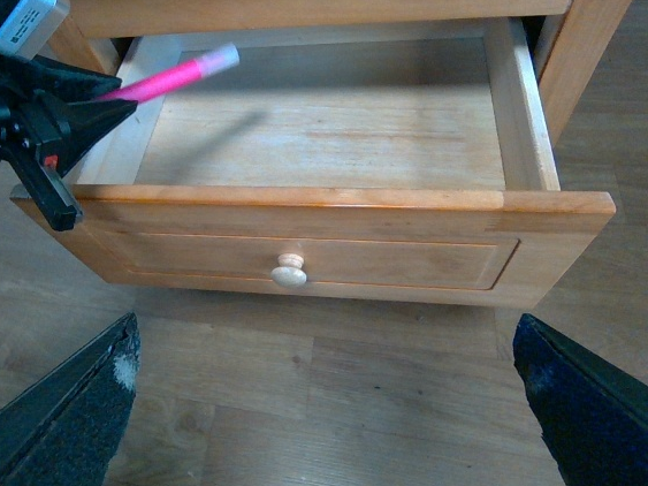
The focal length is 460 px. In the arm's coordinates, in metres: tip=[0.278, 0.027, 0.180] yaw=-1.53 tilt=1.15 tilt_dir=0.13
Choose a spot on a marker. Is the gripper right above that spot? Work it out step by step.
Marker: at (170, 78)
Going straight down, the gripper lands: below the image
Offset right in the image ≈ -0.100 m
Offset up in the image ≈ 0.217 m
Image right, in the arm's axes = (cos(yaw), sin(yaw)) = (cos(-1.53), sin(-1.53)) = (0.041, -0.999)
Image up, in the arm's axes = (-sin(yaw), cos(yaw)) = (0.999, 0.041)
Move = offset right × image right + offset up × image up = -0.100 × (0.041, -0.999) + 0.217 × (0.999, 0.041) = (0.213, 0.109) m
Goal = tip + move = (0.278, 0.027) + (0.213, 0.109) = (0.491, 0.136) m
Length of the move = √(0.213² + 0.109²) = 0.239 m
Lined up (within 0.02 m)? 0.239 ≥ 0.02, so no
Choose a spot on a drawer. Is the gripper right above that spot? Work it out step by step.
Drawer: at (314, 249)
Going straight down, the gripper lands: below the image
Offset right in the image ≈ -0.014 m
Offset up in the image ≈ 0.126 m
Image right, in the arm's axes = (cos(yaw), sin(yaw)) = (cos(-1.53), sin(-1.53)) = (0.041, -0.999)
Image up, in the arm's axes = (-sin(yaw), cos(yaw)) = (0.999, 0.041)
Move = offset right × image right + offset up × image up = -0.014 × (0.041, -0.999) + 0.126 × (0.999, 0.041) = (0.125, 0.019) m
Goal = tip + move = (0.278, 0.027) + (0.125, 0.019) = (0.403, 0.046) m
Length of the move = √(0.125² + 0.019²) = 0.126 m
Lined up (within 0.02 m)? 0.126 ≥ 0.02, so no
